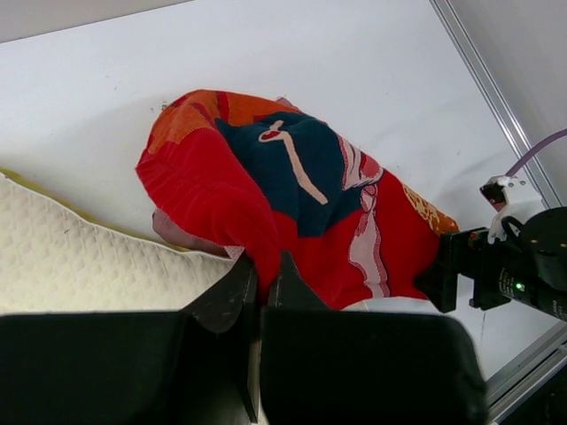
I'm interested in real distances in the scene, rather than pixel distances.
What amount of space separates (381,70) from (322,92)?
11.9 centimetres

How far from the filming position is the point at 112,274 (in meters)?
0.336

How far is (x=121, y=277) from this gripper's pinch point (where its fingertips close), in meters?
0.246

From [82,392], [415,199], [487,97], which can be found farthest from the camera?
[487,97]

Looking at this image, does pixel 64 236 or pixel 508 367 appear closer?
pixel 64 236

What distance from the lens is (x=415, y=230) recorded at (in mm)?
442

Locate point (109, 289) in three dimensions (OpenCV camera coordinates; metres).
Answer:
(-0.168, 0.072, 0.333)

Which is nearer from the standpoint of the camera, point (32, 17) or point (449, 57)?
point (32, 17)

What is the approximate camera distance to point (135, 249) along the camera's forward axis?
0.349 meters

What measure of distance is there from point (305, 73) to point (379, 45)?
0.152 m

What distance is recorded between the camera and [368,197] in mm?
413

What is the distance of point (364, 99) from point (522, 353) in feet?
1.522

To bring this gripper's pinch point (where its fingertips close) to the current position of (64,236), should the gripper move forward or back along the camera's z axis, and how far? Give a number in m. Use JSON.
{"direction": "forward", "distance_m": 0.176}

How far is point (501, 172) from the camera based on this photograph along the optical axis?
0.592 m

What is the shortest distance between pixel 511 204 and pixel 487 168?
9.68 inches

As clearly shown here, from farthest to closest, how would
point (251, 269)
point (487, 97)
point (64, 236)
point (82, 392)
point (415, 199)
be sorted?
1. point (487, 97)
2. point (415, 199)
3. point (64, 236)
4. point (251, 269)
5. point (82, 392)

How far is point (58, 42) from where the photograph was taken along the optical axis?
442 millimetres

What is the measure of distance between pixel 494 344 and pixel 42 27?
2.504ft

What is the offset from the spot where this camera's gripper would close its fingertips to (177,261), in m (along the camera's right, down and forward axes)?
(-0.101, 0.030, 0.204)

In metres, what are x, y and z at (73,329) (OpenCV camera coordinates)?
(-0.020, 0.011, 0.033)

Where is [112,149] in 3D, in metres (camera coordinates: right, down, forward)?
(-0.216, -0.084, 0.435)

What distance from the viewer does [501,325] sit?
53.2 centimetres

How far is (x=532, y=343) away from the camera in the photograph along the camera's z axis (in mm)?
539

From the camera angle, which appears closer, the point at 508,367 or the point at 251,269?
the point at 251,269

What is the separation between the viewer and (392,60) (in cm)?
57.7

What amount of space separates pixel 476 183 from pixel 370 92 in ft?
0.759

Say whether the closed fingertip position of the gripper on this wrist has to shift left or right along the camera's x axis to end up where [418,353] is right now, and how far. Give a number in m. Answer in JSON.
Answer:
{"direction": "right", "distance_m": 0.018}
